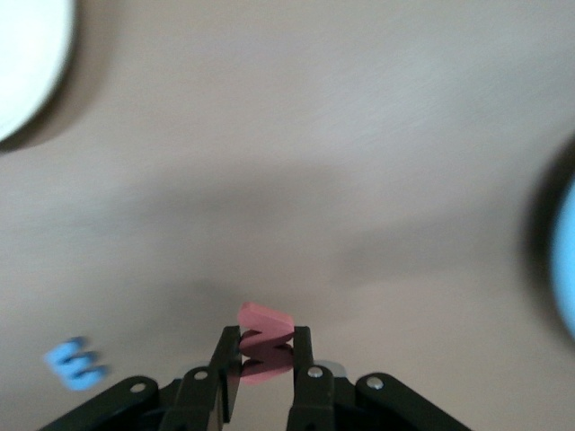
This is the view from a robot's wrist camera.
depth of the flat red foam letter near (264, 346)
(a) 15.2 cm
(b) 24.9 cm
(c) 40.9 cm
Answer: a
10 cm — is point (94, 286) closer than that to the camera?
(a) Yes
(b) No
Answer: b
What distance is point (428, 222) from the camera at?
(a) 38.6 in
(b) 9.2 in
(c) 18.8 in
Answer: b
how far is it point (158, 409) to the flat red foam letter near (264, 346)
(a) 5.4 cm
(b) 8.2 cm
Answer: a
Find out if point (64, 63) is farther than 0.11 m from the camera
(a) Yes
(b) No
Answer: a
